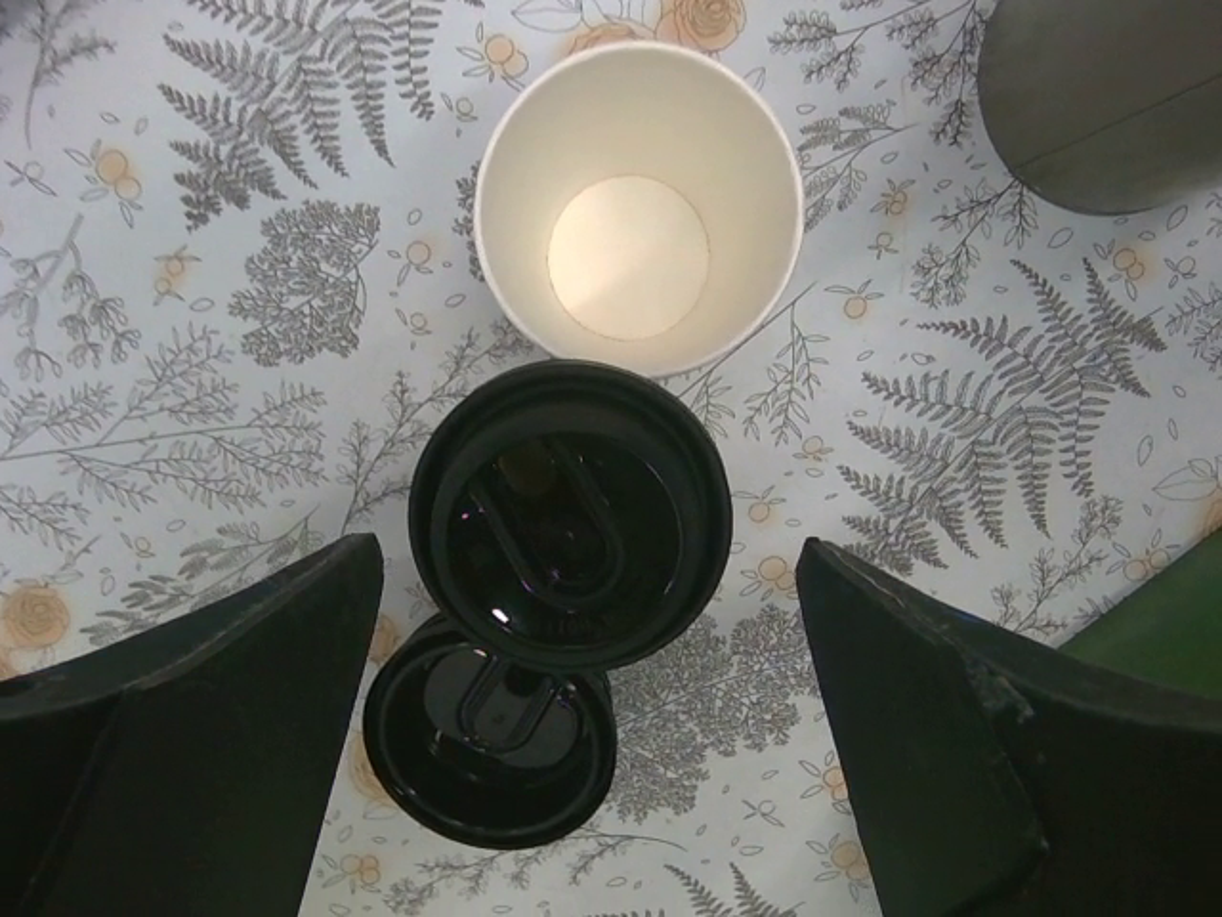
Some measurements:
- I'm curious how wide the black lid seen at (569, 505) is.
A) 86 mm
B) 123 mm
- A
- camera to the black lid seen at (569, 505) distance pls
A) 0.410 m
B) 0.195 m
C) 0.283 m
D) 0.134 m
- B
